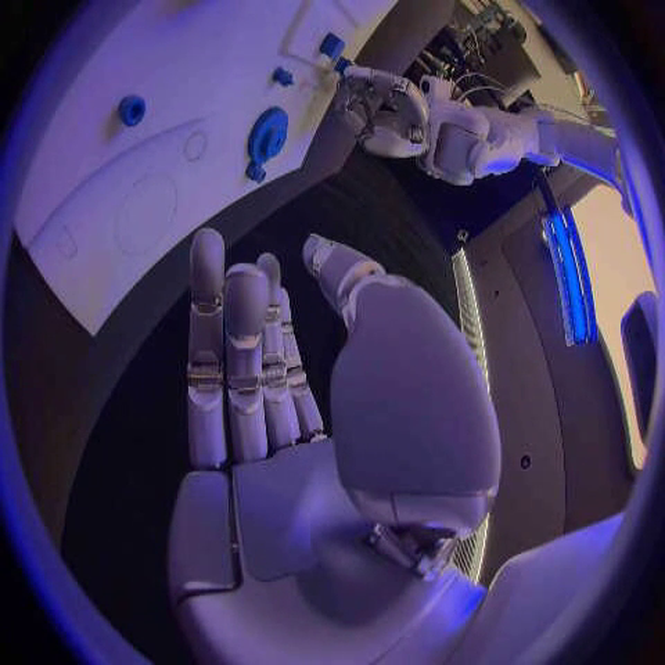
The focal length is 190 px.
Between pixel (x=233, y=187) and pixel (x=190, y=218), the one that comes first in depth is pixel (x=190, y=218).
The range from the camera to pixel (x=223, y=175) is 15cm.
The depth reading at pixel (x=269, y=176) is 23cm.
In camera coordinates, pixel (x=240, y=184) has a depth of 18cm.
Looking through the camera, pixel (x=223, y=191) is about 16cm away.
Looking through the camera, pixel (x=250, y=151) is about 15cm away.
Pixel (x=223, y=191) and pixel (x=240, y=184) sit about 3cm from each other.
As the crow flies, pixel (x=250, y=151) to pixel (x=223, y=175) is 3cm.
